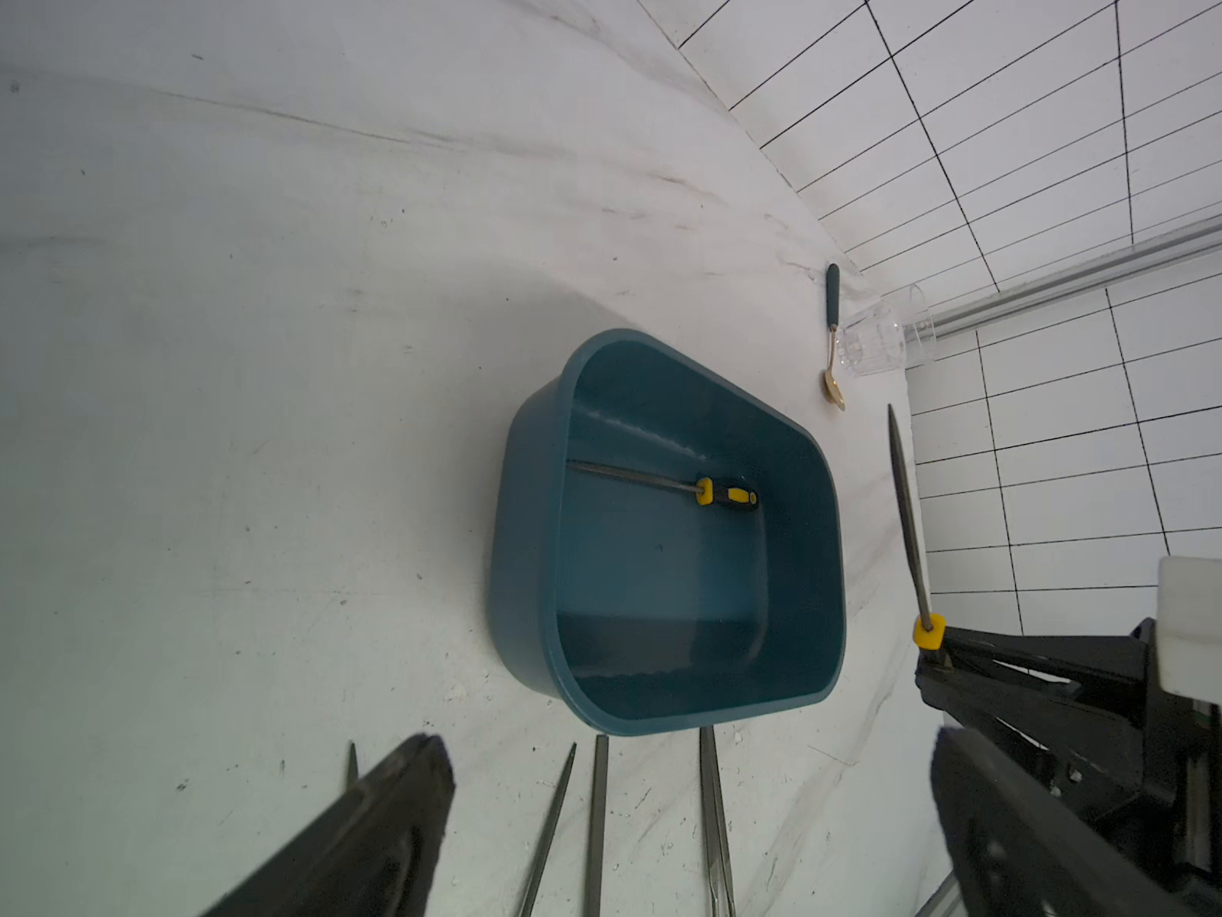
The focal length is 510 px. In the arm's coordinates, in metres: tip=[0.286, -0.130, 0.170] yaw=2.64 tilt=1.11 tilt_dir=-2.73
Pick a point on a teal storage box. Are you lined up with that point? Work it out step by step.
Teal storage box: at (668, 609)
Where the gripper would land, going straight down: (348, 697)
Offset right in the picture ≈ 0.173 m
Offset up in the picture ≈ 0.036 m
Picture right, in the arm's axes = (cos(yaw), sin(yaw)) = (cos(2.64), sin(2.64)) = (-0.877, 0.481)
Picture up, in the arm's axes = (-sin(yaw), cos(yaw)) = (-0.481, -0.877)
Move = offset right × picture right + offset up × picture up = 0.173 × (-0.877, 0.481) + 0.036 × (-0.481, -0.877) = (-0.169, 0.052) m
New position = tip + move = (0.286, -0.130) + (-0.169, 0.052) = (0.117, -0.078) m
Length of the move = √((-0.169)² + 0.052²) = 0.177 m
Lined up (within 0.02 m)? 0.177 ≥ 0.02, so no
